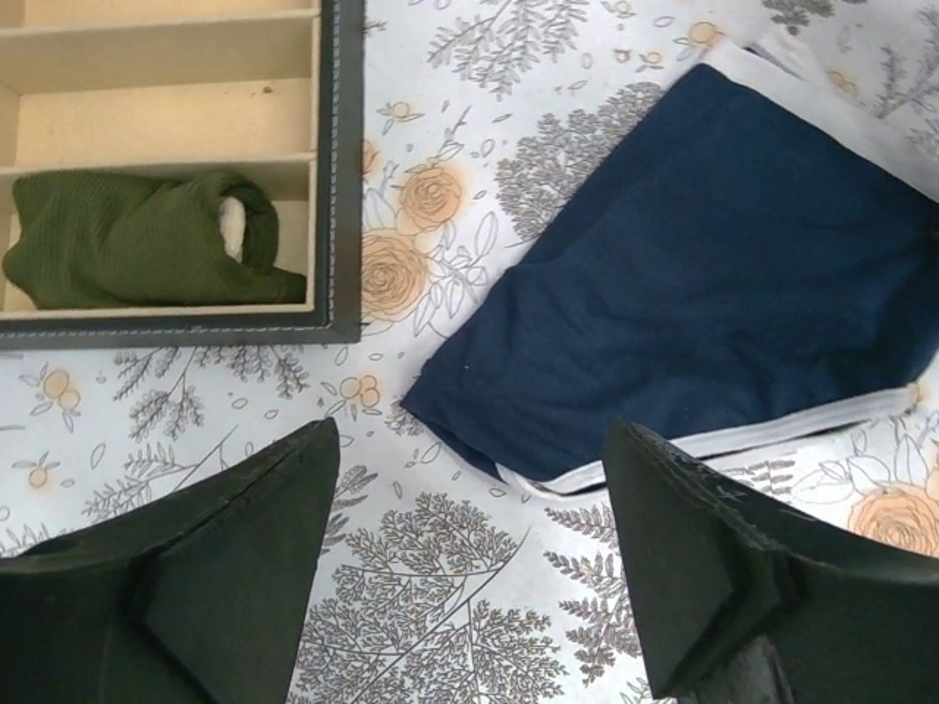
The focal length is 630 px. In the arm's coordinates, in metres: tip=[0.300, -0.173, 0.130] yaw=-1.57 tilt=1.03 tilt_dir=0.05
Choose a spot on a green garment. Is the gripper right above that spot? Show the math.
Green garment: at (121, 248)
Going straight down, the gripper lands at: (491, 446)
Gap right in the picture ≈ -0.133 m
Gap up in the picture ≈ 0.069 m
Picture right, in the arm's axes = (cos(yaw), sin(yaw)) = (cos(-1.57), sin(-1.57)) = (0.001, -1.000)
Picture up, in the arm's axes = (-sin(yaw), cos(yaw)) = (1.000, 0.001)
Move = gap right × picture right + gap up × picture up = -0.133 × (0.001, -1.000) + 0.069 × (1.000, 0.001) = (0.069, 0.133) m
New position = tip + move = (0.300, -0.173) + (0.069, 0.133) = (0.369, -0.040) m
Distance to move = √(0.069² + 0.133²) = 0.150 m
Lined up (within 0.02 m)? 0.150 ≥ 0.02, so no
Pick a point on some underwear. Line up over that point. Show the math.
Underwear: at (725, 308)
Going straight down, the gripper lands at: (491, 446)
Gap right in the picture ≈ 0.093 m
Gap up in the picture ≈ 0.054 m
Picture right, in the arm's axes = (cos(yaw), sin(yaw)) = (cos(-1.57), sin(-1.57)) = (0.001, -1.000)
Picture up, in the arm's axes = (-sin(yaw), cos(yaw)) = (1.000, 0.001)
Move = gap right × picture right + gap up × picture up = 0.093 × (0.001, -1.000) + 0.054 × (1.000, 0.001) = (0.054, -0.093) m
New position = tip + move = (0.300, -0.173) + (0.054, -0.093) = (0.354, -0.266) m
Distance to move = √(0.054² + (-0.093)²) = 0.108 m
Lined up already (within 0.02 m)? 0.108 ≥ 0.02, so no
